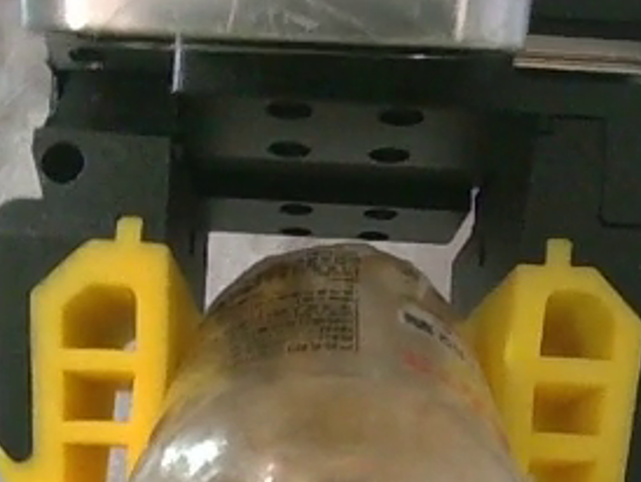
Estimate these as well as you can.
Would the spot at <36, 438> be more than 60 millimeters from the camera in this shot? Answer yes or no.
yes
is the spot at <78, 281> behind the spot at <8, 108> depth-wise
Answer yes or no.
no
How far back from the lens is the spot at <40, 211>?
129 millimeters
In this image, is the spot at <319, 352> over 60 millimeters away from the camera? Answer yes or no.
yes
The spot at <36, 438> is how far from the spot at <466, 448>?
62 millimeters
What distance separates the spot at <466, 448> from the camera?
113 millimeters
Estimate the real-world distance between the spot at <319, 352> and the spot at <8, 108>.
330 millimeters
Not the pixel distance, the real one: how far is the spot at <40, 452> from the spot at <78, 281>?
26 millimeters
